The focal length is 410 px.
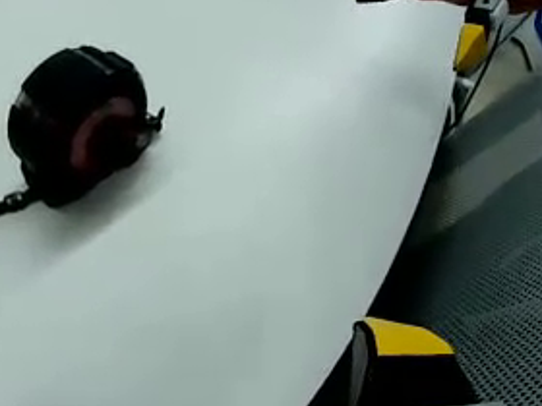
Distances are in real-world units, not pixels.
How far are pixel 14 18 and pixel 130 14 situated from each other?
0.437 feet

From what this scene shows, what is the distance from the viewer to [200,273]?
233mm

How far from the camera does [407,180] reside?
0.36 metres

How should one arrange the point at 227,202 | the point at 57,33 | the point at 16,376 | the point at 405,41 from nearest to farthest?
the point at 16,376, the point at 227,202, the point at 57,33, the point at 405,41

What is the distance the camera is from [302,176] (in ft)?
1.03

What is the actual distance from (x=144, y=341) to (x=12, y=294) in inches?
2.91

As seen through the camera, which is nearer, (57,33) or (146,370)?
(146,370)

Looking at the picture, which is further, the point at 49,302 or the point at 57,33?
the point at 57,33

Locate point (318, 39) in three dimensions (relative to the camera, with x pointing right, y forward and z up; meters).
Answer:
(0.069, 0.496, 0.203)

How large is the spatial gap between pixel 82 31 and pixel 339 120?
0.897 feet

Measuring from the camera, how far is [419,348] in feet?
0.34

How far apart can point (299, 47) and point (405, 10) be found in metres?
0.41

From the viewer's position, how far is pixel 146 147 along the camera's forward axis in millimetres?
271

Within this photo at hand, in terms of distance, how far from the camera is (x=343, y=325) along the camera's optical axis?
24.4 centimetres

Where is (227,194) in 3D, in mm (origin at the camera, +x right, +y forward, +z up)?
(-30, 278, 6)

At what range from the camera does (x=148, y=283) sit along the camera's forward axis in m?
0.22

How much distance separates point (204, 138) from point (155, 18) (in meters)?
0.21

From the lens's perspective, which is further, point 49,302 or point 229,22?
point 229,22

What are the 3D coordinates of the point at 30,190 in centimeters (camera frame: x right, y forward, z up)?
(-14.4, 21.8, 0.5)

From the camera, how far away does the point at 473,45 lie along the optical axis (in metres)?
0.34

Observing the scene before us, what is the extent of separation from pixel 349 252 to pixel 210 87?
0.618ft

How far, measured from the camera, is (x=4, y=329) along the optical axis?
0.17m

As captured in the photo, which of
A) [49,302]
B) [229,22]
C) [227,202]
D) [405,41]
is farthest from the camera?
[405,41]
